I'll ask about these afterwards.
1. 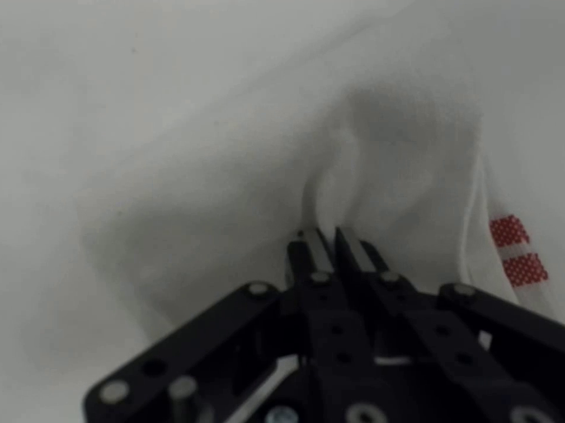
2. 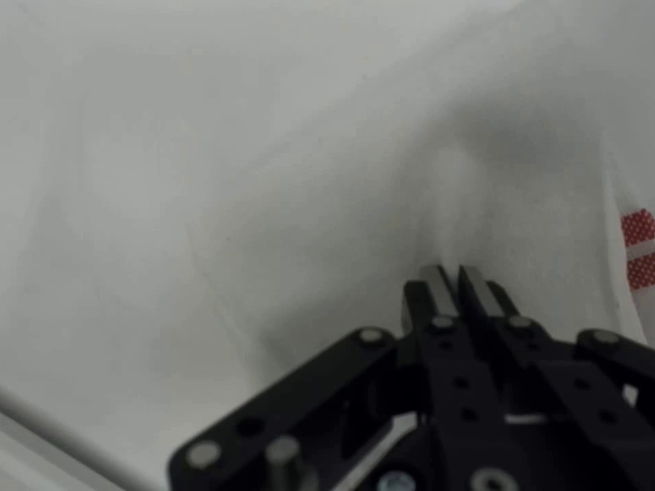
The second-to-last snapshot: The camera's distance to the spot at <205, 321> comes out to 0.104m.
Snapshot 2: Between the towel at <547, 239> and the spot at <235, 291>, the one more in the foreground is the towel at <547, 239>.
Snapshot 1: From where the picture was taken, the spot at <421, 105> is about 0.162m away.
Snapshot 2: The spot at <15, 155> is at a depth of 0.240m.
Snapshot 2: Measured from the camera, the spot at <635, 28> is 0.162m away.
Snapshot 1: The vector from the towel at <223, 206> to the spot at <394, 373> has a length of 0.097m.
